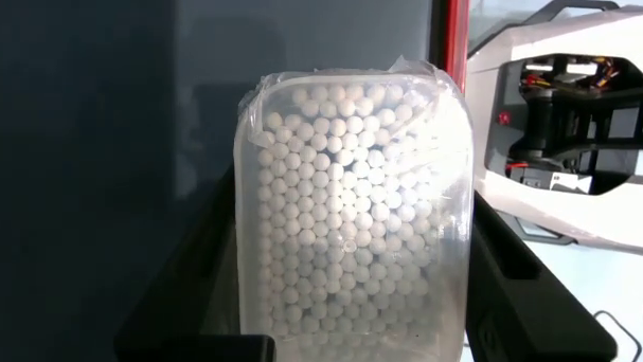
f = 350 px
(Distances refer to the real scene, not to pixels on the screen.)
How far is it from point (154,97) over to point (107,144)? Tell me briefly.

About 38 millimetres.

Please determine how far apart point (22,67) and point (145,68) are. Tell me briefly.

Close to 73 millimetres.

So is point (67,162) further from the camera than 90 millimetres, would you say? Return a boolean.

true

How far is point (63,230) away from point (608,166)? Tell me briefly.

Around 1118 millimetres.

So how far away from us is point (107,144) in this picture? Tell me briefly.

Looks like 192 millimetres.

